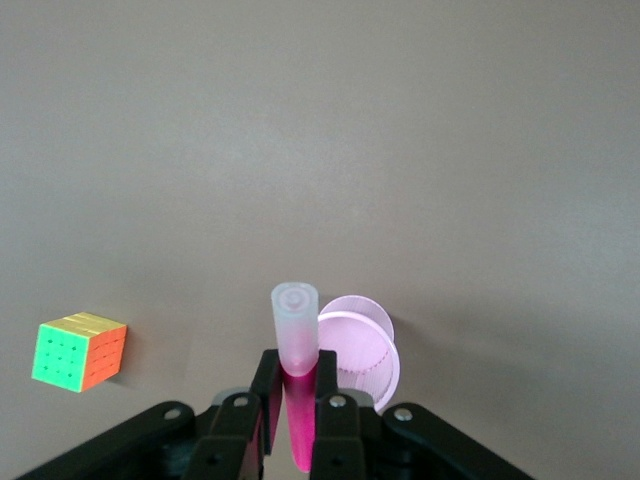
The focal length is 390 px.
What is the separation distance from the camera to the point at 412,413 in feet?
0.360

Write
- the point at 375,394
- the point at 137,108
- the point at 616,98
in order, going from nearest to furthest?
the point at 375,394 → the point at 616,98 → the point at 137,108

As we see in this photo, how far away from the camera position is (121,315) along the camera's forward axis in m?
0.450

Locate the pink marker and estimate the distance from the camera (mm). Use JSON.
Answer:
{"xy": [296, 339], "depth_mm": 138}

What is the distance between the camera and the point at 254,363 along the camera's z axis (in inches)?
16.70

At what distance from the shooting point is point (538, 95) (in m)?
0.369

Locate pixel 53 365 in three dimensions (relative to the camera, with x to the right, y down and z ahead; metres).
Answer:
(-0.280, 0.126, 0.400)

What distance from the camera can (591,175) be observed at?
0.363 metres

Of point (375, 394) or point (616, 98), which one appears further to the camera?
point (616, 98)

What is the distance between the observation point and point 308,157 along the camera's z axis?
0.408 meters

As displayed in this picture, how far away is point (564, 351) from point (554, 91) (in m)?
0.250

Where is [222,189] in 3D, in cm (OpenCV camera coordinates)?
(-11.0, -6.0, 42.5)

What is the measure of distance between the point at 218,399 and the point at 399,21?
1.301ft

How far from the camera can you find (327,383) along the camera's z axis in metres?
0.134

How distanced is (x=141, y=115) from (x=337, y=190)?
242 mm

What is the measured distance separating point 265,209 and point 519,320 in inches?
11.05

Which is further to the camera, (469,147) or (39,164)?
(39,164)

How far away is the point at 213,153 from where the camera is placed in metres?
0.426
